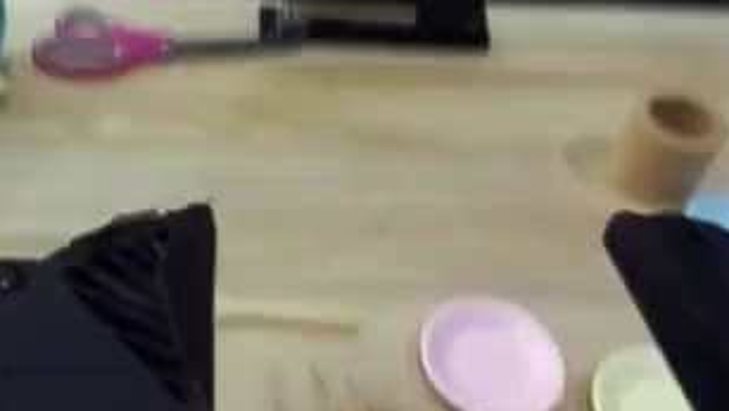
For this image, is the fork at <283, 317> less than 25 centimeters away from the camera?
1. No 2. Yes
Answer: 1
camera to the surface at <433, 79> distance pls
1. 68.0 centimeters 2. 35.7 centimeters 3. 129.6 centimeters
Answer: 1
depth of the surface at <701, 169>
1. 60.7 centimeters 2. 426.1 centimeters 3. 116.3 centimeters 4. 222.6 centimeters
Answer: 1
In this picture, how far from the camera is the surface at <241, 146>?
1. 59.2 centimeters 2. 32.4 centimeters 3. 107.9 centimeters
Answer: 1
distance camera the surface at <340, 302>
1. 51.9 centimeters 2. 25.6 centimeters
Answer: 1
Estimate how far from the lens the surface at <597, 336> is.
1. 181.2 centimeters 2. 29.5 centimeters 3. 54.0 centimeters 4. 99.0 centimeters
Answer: 3
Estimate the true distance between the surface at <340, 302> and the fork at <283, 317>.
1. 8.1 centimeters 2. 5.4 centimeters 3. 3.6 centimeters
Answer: 3
